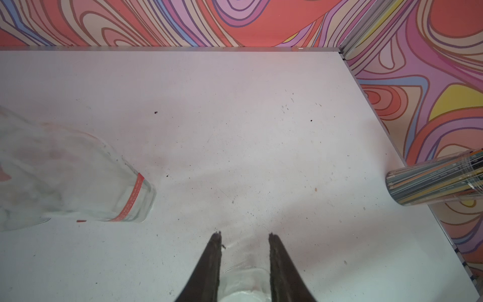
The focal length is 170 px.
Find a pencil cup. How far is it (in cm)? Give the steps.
Position in the image: (425, 187)
Opposite edges: (433, 159), (438, 201)
Apparent size = √((438 - 433)² + (201 - 159)²) = 42 px
Physical size ≈ 8.5 cm
Distance from the camera = focal length × physical size / apparent size = 170 × 8.5 / 42 = 34.4 cm
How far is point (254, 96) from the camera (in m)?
0.42
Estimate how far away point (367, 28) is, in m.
0.56
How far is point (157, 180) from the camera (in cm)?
29.6
